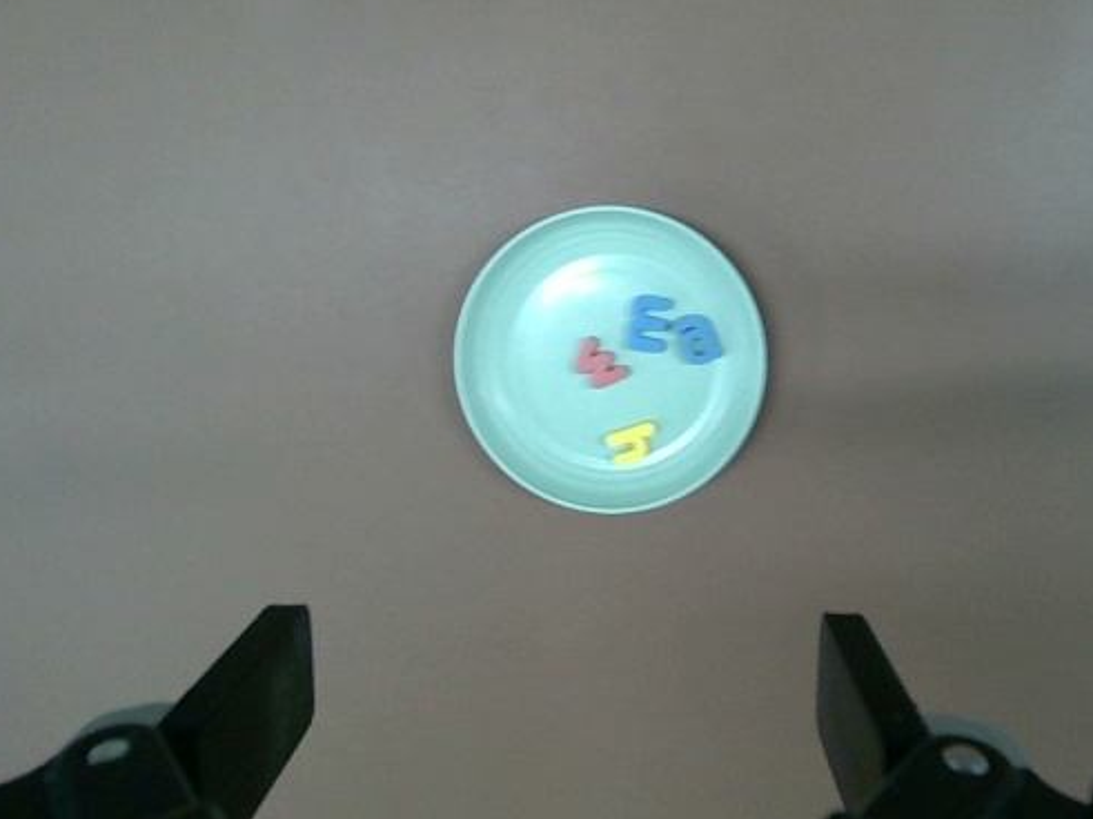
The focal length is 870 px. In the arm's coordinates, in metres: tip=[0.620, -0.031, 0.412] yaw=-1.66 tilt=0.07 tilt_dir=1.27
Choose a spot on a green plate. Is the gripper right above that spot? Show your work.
Green plate: pixel (611, 348)
Going straight down, the gripper lands at: (652, 377)
Offset right in the picture ≈ -0.028 m
Offset up in the picture ≈ 0.021 m
Picture right, in the arm's axes = (cos(yaw), sin(yaw)) = (cos(-1.66), sin(-1.66)) = (-0.089, -0.996)
Picture up, in the arm's axes = (-sin(yaw), cos(yaw)) = (0.996, -0.089)
Move = offset right × picture right + offset up × picture up = -0.028 × (-0.089, -0.996) + 0.021 × (0.996, -0.089) = (0.023, 0.026) m
Target = tip + move = (0.620, -0.031) + (0.023, 0.026) = (0.643, -0.005) m
Length of the move = √(0.023² + 0.026²) = 0.035 m
Lined up (within 0.02 m)? 0.035 ≥ 0.02, so no
